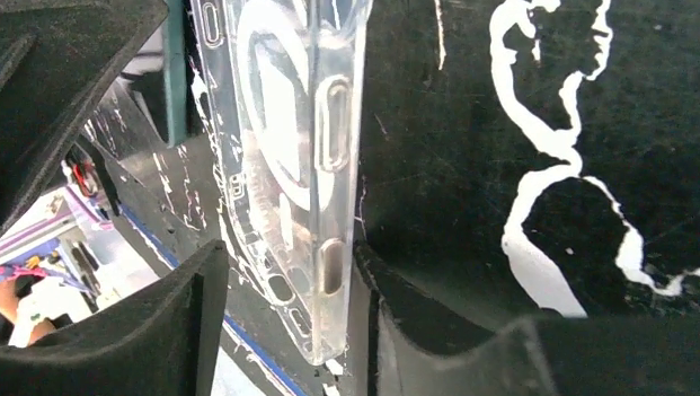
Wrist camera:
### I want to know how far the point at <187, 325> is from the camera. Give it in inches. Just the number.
3.8

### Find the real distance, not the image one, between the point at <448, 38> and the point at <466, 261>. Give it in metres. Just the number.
0.052

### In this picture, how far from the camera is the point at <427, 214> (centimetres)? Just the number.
12.1

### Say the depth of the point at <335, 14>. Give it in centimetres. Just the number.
10.1

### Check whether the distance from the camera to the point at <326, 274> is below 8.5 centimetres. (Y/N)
N

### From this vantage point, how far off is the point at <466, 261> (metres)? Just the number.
0.118

